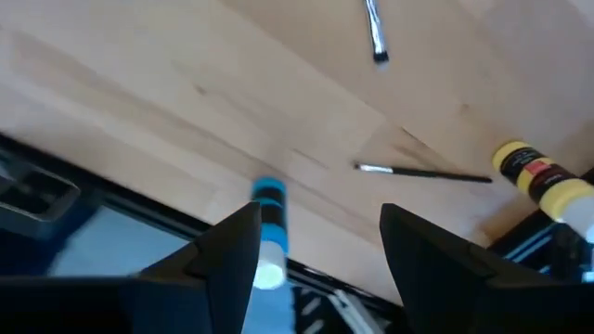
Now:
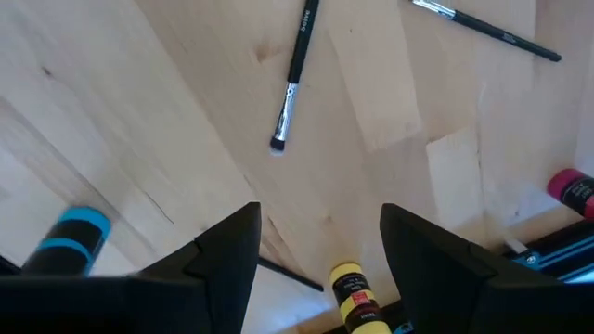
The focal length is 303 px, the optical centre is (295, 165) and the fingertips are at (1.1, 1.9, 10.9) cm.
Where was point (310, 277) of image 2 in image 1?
[471, 173]
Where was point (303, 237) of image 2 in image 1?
[445, 135]
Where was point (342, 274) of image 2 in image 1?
[505, 155]
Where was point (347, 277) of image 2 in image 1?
[513, 156]
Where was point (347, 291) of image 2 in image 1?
[518, 167]
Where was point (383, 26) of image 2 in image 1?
out of view
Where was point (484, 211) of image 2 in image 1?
out of view
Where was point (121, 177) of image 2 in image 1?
[276, 146]
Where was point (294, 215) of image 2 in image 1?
[426, 117]
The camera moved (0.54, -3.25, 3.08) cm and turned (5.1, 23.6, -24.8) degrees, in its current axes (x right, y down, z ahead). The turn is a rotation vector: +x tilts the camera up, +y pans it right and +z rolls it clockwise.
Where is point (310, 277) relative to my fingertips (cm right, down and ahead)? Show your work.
Same point in image 1: (471, 173)
Lens distortion: small
Without the rotation = (471, 173) rotated by (-5.1, -23.6, 24.8) degrees = (312, 237)
Parallax in y = 237 − 277 = -40 px
Pixels from centre = 237 − 165 = 72 px
Depth = (focal length × move down − pixels from centre × move ahead) / parallax = (303 × (-3.25) − 72 × 3.08) / (-40) = (-984.75 − 221.76) / (-40) = -1206.51 / (-40) = 30.2 cm
Right of the camera = (x − centre x) × depth / focal length = (310 − 295) × 30.2 / 303 = 1.5 cm
Down from the camera = (y − centre y) × depth / focal length = (277 − 165) × 30.2 / 303 = 11.2 cm
From the fingertips = (right, down, depth) − fingertips = (1.5, 11.2, 30.2) − (1.1, 1.9, 10.9) = (0.4, 9.3, 19.3) cm
Would the fingertips close on that exact spot? no
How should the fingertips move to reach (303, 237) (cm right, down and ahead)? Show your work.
Same point in image 1: (445, 135)
Lens distortion: small
Without the rotation = (445, 135) rotated by (-5.1, -23.6, 24.8) degrees = (306, 197)
Parallax in y = 197 − 237 = -40 px
Pixels from centre = 197 − 165 = 32 px
Depth = (focal length × move down − pixels from centre × move ahead) / parallax = (303 × (-3.25) − 32 × 3.08) / (-40) = (-984.75 − 98.56) / (-40) = -1083.31 / (-40) = 27.1 cm
Right of the camera = (x − centre x) × depth / focal length = (303 − 295) × 27.1 / 303 = 0.7 cm
Down from the camera = (y − centre y) × depth / focal length = (237 − 165) × 27.1 / 303 = 6.4 cm
From the fingertips = (right, down, depth) − fingertips = (0.7, 6.4, 27.1) − (1.1, 1.9, 10.9) = (-0.4, 4.5, 16.2) cm
Would the fingertips close on that exact spot? no
